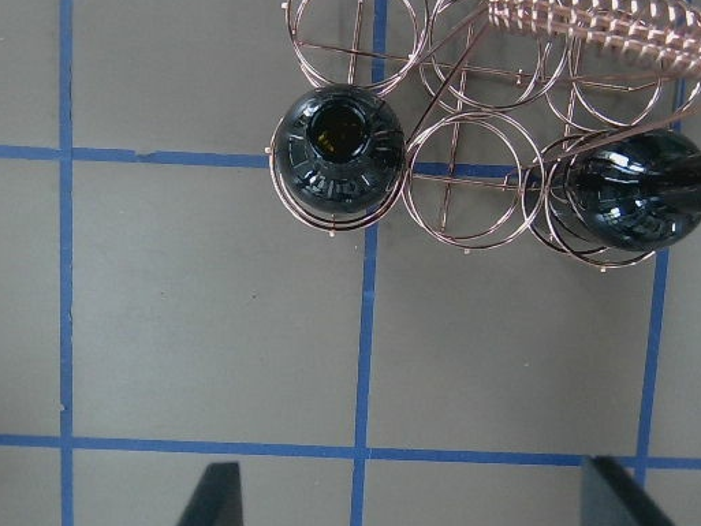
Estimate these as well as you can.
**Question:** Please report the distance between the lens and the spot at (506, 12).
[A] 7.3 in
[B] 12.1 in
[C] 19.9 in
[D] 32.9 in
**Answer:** A

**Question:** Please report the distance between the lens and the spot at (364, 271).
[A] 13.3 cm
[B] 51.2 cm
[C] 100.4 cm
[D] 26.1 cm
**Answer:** B

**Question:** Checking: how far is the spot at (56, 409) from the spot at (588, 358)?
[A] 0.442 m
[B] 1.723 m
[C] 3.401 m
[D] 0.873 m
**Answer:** A

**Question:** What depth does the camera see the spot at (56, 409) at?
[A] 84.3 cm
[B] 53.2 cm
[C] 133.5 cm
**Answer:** B

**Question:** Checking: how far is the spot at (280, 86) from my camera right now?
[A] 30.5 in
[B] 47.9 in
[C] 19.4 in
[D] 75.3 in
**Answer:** C

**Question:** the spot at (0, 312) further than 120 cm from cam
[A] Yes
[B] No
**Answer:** B

